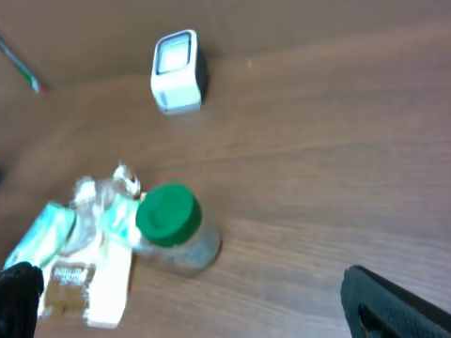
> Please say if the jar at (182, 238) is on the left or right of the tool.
left
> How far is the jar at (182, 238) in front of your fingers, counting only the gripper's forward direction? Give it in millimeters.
166 millimeters
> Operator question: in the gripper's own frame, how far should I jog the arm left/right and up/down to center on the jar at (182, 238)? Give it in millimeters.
15 millimeters to the left / 112 millimeters down
